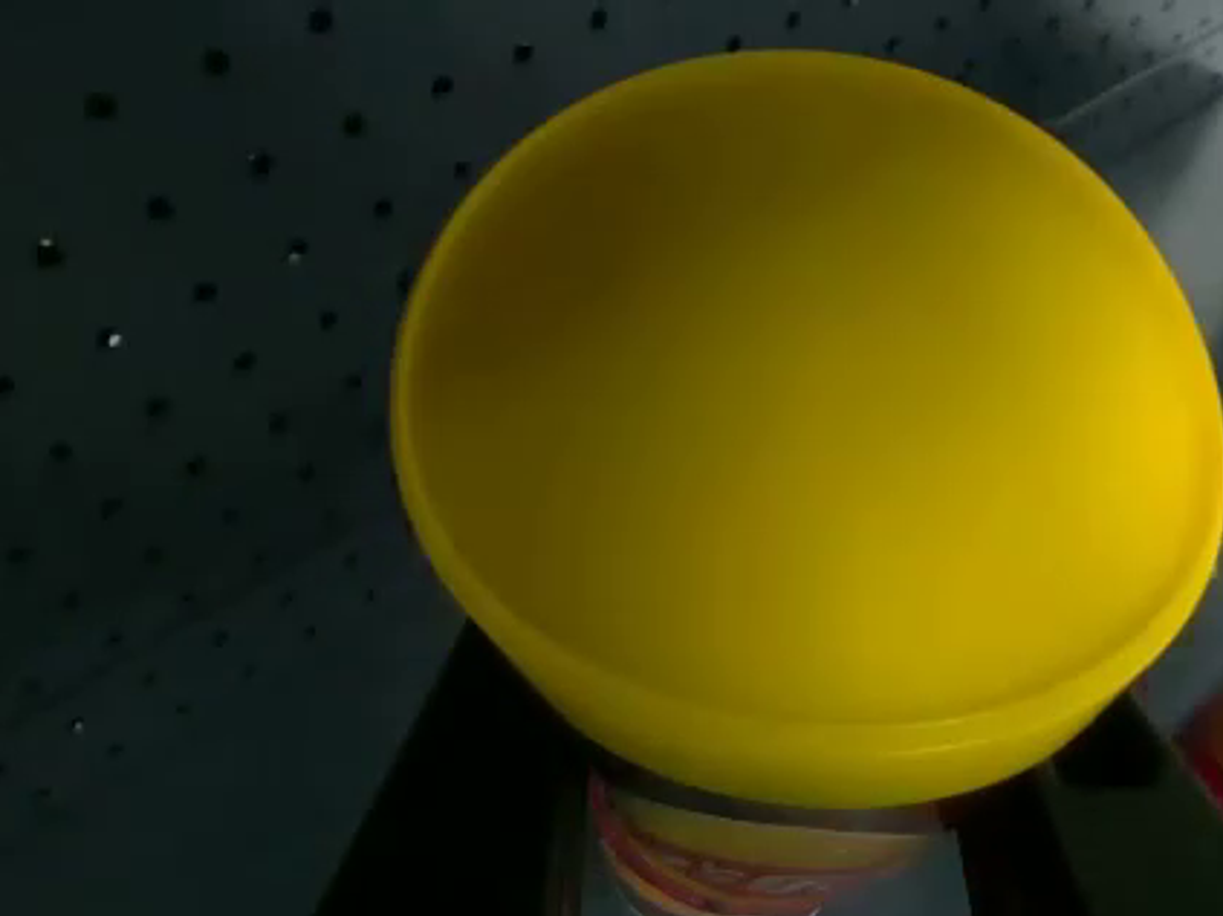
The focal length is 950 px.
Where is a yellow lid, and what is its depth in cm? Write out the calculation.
Position in the image: (805, 434)
Edges: (602, 90), (1013, 774)
Size in the image = sqrt((1013 - 602)**2 + (774 - 90)**2) = 798 px
Physical size ~ 6.6 cm
Distance = focal length * physical size / size in the image = 950 * 6.6 / 798 = 7.9 cm
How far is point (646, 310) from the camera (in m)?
0.076
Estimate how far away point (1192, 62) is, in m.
0.527
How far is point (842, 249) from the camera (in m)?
0.078
